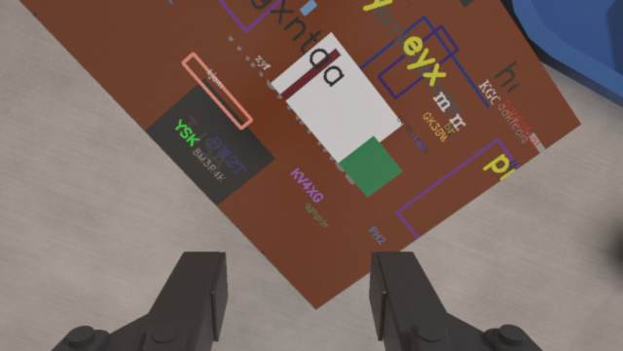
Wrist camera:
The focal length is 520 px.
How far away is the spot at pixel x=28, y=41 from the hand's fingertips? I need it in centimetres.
Roughly 16.2 centimeters
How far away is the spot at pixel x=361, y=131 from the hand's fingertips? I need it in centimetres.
Roughly 7.1 centimeters
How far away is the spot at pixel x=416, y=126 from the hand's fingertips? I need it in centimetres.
Roughly 7.9 centimeters
